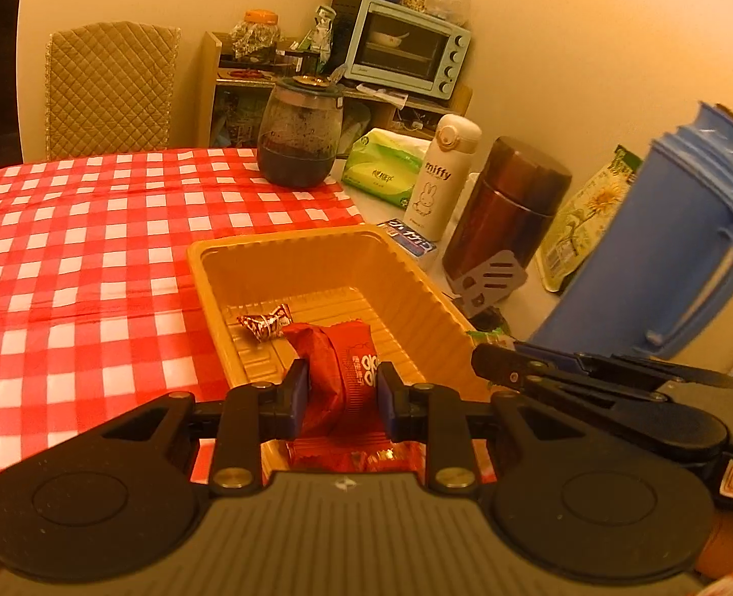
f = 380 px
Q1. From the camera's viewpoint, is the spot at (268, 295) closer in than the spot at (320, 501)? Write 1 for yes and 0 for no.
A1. 0

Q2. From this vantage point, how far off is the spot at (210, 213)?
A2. Roughly 17.9 inches

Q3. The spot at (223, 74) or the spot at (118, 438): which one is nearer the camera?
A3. The spot at (118, 438)

